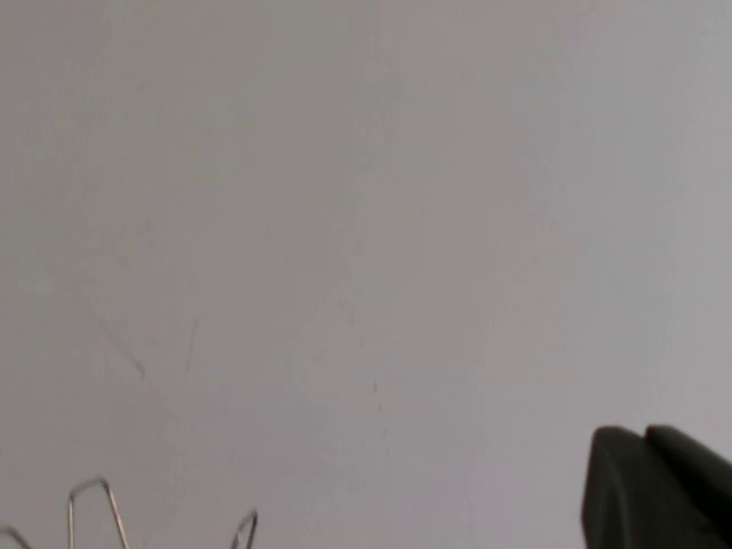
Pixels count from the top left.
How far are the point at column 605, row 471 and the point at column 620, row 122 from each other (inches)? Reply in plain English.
Straight-line distance, the point at column 605, row 471 to the point at column 620, row 122: 14 in.
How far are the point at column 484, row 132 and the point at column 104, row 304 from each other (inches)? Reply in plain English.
Straight-line distance, the point at column 484, row 132 to the point at column 104, row 304: 10 in.
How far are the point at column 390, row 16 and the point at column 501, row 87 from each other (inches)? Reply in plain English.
Straight-line distance, the point at column 390, row 16 to the point at column 501, row 87: 3 in.
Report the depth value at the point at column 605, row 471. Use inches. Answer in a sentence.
From the look of it, the point at column 605, row 471 is 4 in from the camera.
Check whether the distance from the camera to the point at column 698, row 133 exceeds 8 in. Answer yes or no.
Yes
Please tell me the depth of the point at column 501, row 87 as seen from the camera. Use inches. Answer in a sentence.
The z-distance from the camera to the point at column 501, row 87 is 16 in.
